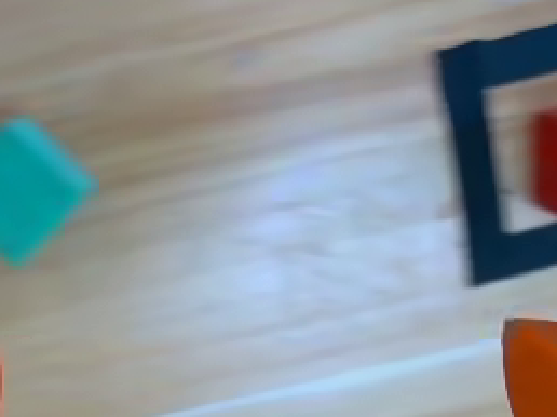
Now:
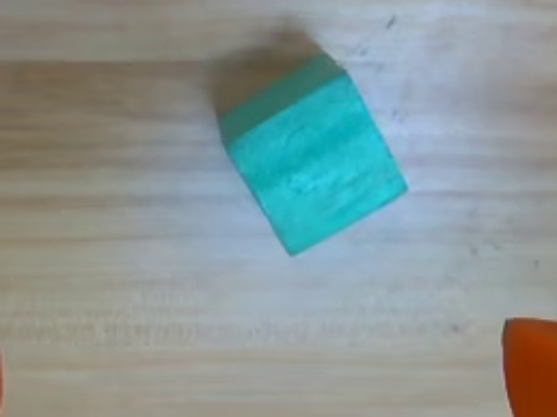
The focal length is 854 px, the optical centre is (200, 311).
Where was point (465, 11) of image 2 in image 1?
[123, 61]
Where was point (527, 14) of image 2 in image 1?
[171, 50]
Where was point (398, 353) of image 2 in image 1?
[171, 339]
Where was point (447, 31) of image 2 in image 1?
[115, 78]
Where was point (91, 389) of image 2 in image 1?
out of view
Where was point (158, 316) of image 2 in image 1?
out of view
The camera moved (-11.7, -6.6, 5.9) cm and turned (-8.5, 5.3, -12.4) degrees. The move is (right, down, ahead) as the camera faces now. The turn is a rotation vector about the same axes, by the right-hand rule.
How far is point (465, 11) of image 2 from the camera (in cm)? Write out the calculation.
In image 1: (123, 61)
Lens distortion: small
With the camera's turn undone = (123, 61) rotated by (8.5, -5.3, 12.4) degrees = (110, -107)
Parallax in x = 110 - 465 = -355 px
Pixels from centre = 110 - 200 = -90 px
Depth = (focal length × move right - pixels from centre × move ahead) / parallax = (854 × (-11.7) - (-90) × 5.9) / (-355) = (-9991.8 - (-531)) / (-355) = -9460.8 / (-355) = 26.7 cm
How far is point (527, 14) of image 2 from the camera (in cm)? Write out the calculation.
In image 1: (171, 50)
Lens distortion: small
With the camera's turn undone = (171, 50) rotated by (8.5, -5.3, 12.4) degrees = (163, -106)
Parallax in x = 163 - 527 = -364 px
Pixels from centre = 163 - 200 = -37 px
Depth = (focal length × move right - pixels from centre × move ahead) / parallax = (854 × (-11.7) - (-37) × 5.9) / (-364) = (-9991.8 - (-218.3)) / (-364) = -9773.5 / (-364) = 26.9 cm
